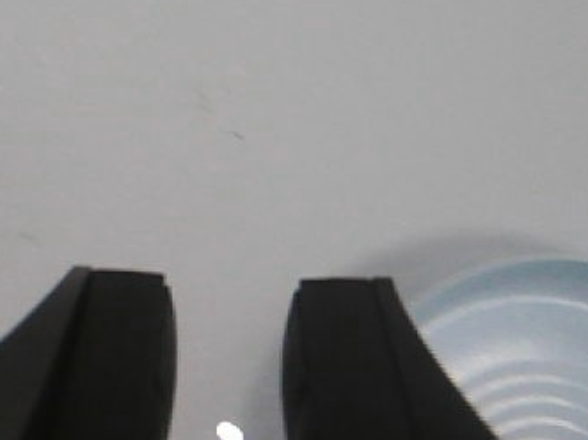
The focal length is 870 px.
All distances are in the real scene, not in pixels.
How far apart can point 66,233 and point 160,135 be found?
43mm

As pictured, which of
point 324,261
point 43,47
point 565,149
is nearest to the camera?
point 43,47

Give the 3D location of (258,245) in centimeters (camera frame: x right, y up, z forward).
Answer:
(-1.2, -0.8, 28.8)

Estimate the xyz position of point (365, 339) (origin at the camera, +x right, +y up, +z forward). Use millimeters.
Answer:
(8, -14, 102)

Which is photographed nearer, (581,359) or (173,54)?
(173,54)

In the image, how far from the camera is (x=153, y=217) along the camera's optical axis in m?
0.280

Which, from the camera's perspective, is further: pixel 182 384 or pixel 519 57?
pixel 519 57

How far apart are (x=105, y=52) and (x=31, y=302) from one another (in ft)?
0.271

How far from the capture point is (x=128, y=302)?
10.4 centimetres

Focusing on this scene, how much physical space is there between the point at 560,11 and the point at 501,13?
0.075ft

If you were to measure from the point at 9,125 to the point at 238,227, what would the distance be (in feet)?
0.263

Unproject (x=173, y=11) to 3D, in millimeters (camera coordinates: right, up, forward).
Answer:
(-40, 69, 281)

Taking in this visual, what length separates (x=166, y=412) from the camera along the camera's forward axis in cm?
9.8

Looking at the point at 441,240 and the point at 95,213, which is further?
the point at 441,240

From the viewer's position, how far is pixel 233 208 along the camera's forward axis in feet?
0.940

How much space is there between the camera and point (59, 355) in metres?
0.092

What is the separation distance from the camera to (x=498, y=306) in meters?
0.309

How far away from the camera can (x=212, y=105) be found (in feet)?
0.933

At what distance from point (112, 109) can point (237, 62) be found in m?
0.044

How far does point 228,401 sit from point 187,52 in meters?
0.114

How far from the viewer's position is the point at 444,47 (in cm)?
30.5

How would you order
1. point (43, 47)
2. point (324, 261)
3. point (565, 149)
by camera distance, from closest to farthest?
1. point (43, 47)
2. point (324, 261)
3. point (565, 149)

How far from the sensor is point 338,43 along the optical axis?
0.295 m
